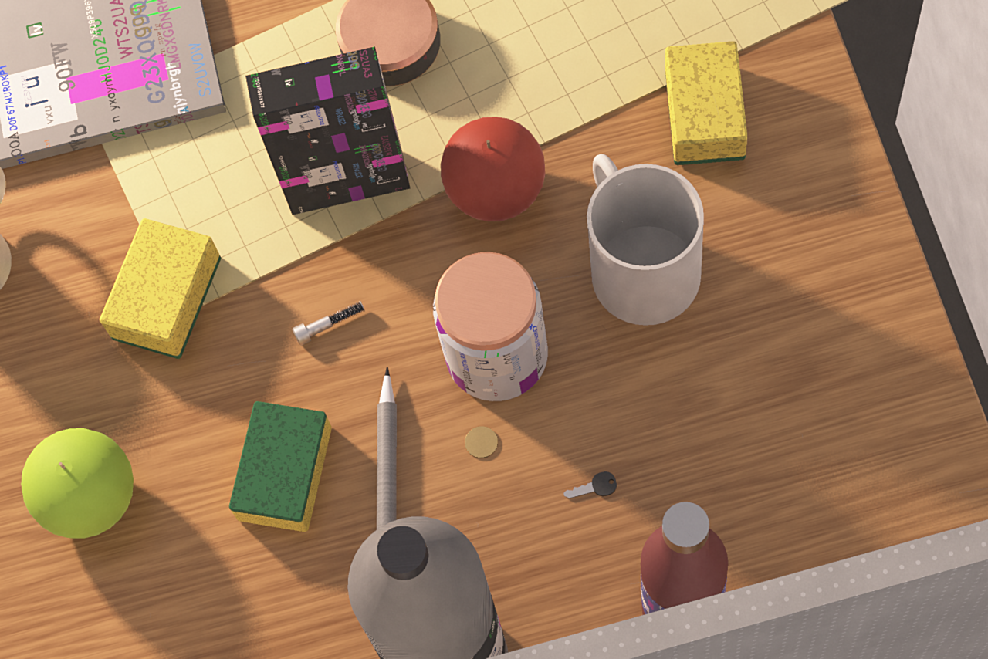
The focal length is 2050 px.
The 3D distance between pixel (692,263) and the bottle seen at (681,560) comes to 0.29 m.
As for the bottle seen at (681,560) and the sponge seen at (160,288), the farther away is the sponge.
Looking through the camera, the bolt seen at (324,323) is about 1.63 m away.
